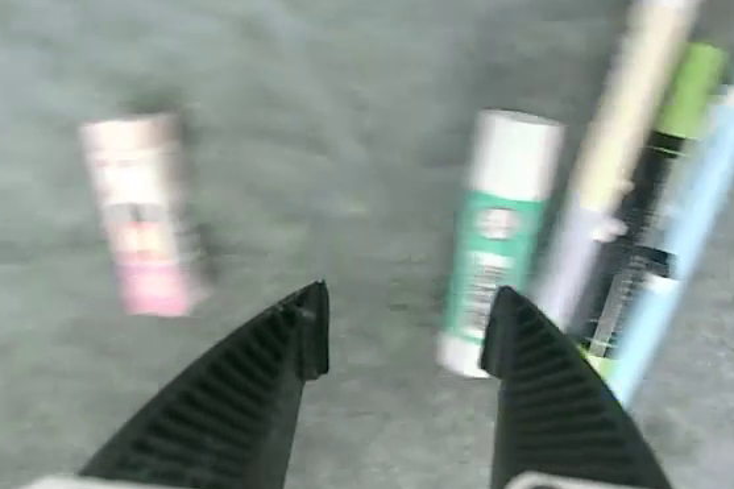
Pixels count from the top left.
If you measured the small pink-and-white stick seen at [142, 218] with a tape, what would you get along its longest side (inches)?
~2.4 in

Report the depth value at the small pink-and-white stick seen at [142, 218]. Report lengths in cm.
~16.9 cm

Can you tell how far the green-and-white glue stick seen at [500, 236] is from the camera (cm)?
~17.9 cm

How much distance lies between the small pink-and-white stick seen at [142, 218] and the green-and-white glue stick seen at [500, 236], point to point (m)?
~0.104 m

